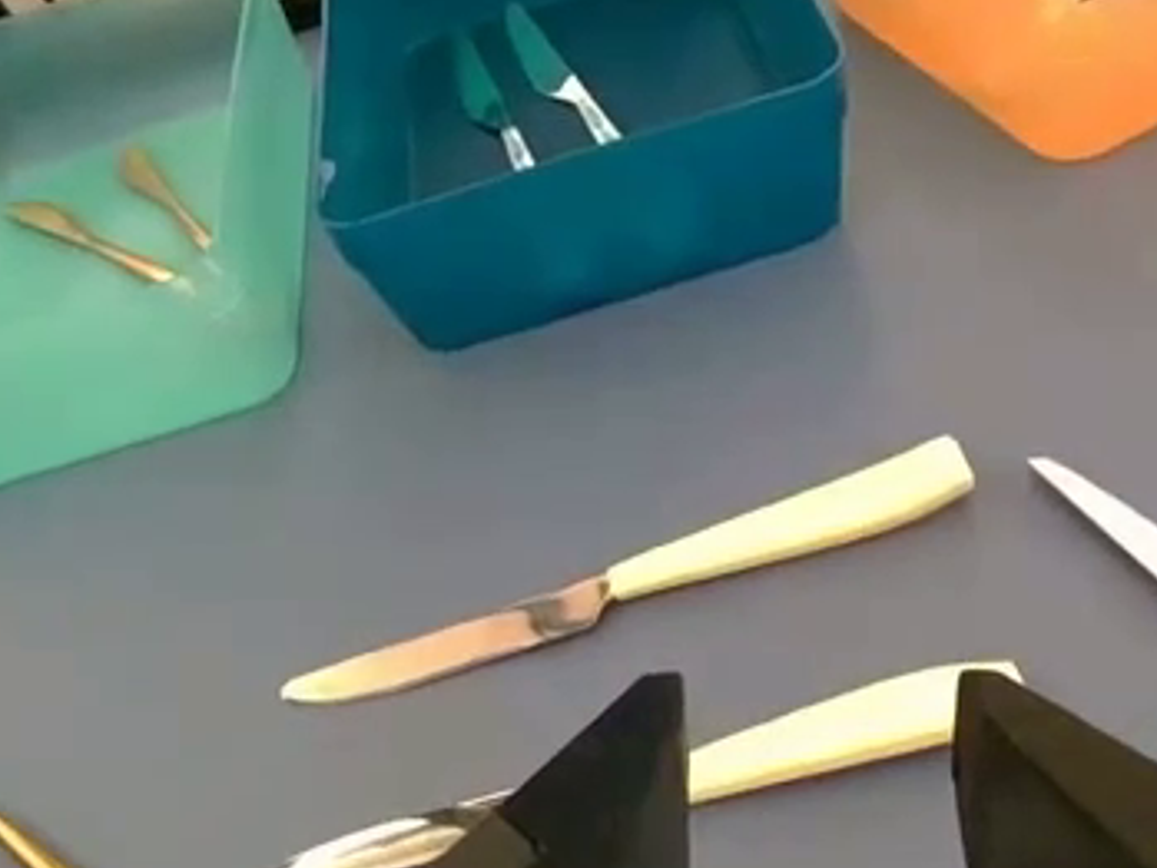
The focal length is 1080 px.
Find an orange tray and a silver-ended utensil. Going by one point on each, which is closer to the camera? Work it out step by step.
Orange tray: pixel (1082, 48), depth ≈ 36.4 cm
Silver-ended utensil: pixel (896, 491), depth ≈ 31.5 cm
Comparison: 31.5 < 36.4
Closer to the camera: silver-ended utensil
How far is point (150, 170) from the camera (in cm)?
52.1
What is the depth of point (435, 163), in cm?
48.0
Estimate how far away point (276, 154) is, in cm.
45.7
